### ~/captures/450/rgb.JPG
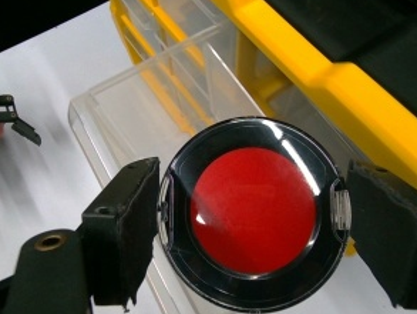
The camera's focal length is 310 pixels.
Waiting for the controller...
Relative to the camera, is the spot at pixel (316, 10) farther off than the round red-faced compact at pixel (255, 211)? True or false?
true
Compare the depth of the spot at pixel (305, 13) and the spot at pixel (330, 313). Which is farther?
spot at pixel (330, 313)
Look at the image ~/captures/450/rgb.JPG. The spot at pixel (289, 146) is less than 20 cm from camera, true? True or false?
true
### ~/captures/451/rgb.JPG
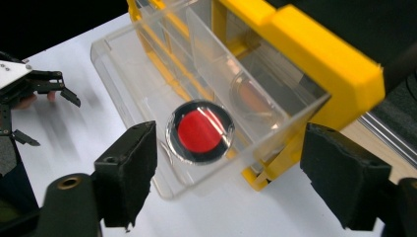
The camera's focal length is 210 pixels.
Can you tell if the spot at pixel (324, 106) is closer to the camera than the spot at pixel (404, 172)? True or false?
true
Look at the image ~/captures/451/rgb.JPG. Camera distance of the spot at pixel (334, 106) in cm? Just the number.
11.6
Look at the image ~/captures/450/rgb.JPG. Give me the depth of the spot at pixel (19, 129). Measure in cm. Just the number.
40.8
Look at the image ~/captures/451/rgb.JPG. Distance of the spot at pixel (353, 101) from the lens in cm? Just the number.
10.3
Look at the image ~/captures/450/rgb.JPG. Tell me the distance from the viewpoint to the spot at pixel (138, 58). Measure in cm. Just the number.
47.3
